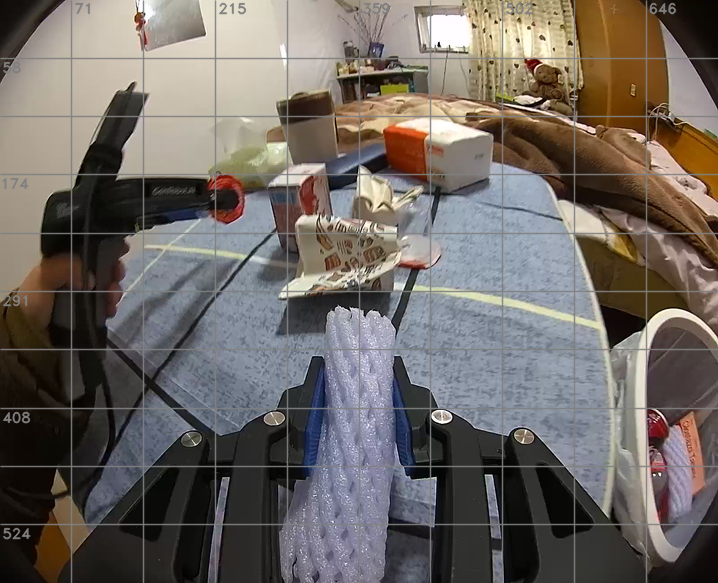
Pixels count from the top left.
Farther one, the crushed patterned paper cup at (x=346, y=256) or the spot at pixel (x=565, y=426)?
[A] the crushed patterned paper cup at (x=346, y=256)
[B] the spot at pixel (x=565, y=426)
[A]
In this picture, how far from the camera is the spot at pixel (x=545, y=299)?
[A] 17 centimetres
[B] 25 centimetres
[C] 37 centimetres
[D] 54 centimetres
[A]
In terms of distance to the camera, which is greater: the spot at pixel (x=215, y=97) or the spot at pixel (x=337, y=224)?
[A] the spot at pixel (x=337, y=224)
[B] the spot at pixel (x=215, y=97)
[B]
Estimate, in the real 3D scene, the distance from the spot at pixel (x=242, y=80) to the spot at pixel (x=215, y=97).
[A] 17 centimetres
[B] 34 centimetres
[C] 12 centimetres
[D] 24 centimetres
[D]
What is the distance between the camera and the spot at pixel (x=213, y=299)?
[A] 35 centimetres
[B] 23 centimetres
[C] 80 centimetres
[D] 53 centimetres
[B]
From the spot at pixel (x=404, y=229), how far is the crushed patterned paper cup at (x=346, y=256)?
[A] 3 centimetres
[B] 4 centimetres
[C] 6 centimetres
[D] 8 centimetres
[D]
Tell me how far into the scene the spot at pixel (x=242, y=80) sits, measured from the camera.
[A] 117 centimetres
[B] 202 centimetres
[A]
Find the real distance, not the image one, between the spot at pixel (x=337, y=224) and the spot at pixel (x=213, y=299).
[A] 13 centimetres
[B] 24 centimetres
[A]
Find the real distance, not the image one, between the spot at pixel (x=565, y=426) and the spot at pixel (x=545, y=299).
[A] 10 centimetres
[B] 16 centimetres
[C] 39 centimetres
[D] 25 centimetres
[A]
